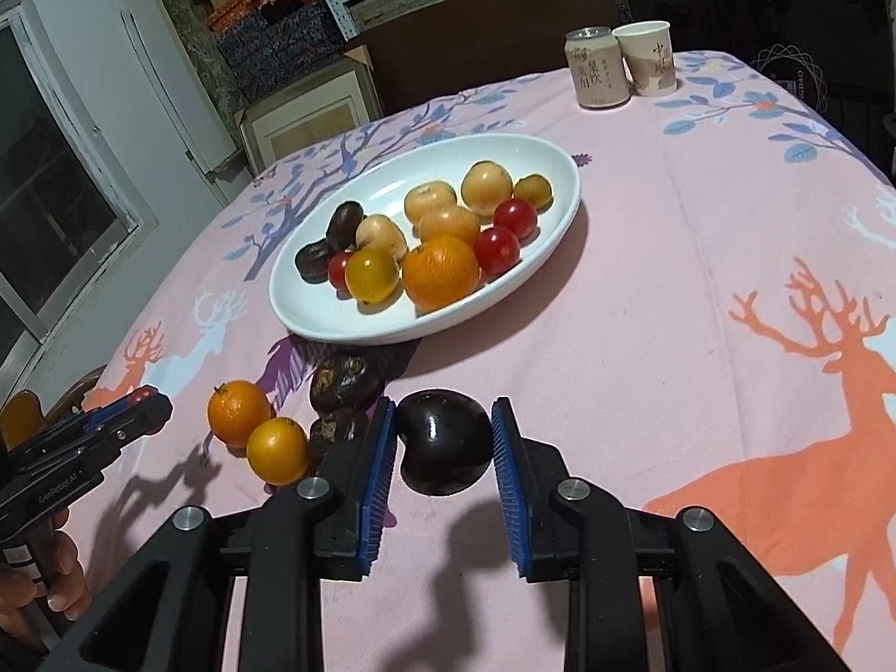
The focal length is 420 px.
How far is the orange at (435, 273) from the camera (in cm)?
24.5
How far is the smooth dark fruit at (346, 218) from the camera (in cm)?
33.1
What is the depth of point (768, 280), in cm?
18.7
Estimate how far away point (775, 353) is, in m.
0.159
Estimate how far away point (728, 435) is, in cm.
14.7
